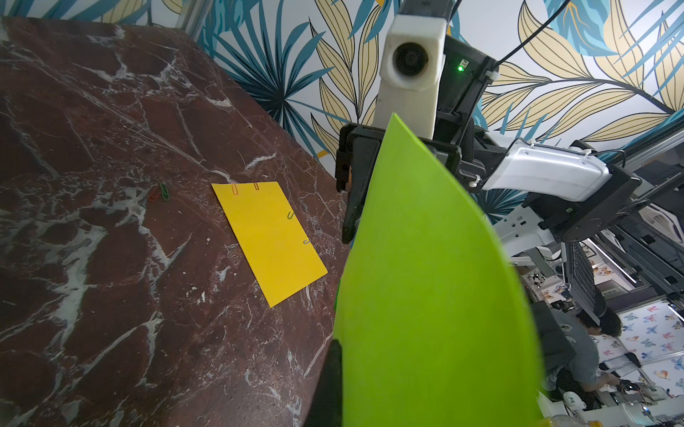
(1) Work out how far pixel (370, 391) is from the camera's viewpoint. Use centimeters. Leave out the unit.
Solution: 6.5
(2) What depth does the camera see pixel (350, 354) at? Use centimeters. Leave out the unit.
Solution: 7.9
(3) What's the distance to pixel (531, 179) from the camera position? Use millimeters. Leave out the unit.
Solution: 316
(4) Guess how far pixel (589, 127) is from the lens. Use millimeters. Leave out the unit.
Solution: 609
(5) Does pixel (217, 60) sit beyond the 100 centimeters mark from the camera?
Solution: No.
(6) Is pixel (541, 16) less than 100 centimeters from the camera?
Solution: Yes.
